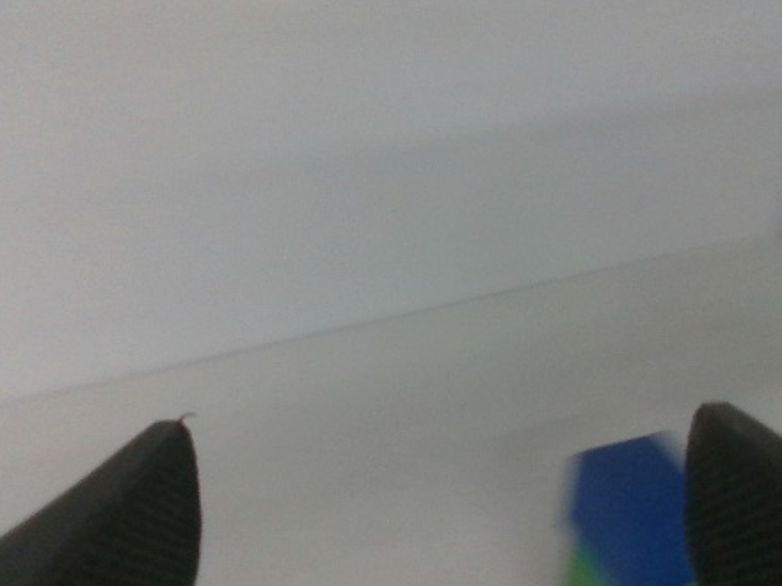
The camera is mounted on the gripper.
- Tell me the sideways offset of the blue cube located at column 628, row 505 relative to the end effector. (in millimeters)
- 91 millimeters to the right
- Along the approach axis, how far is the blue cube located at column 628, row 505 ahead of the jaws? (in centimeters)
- approximately 19.5 centimeters
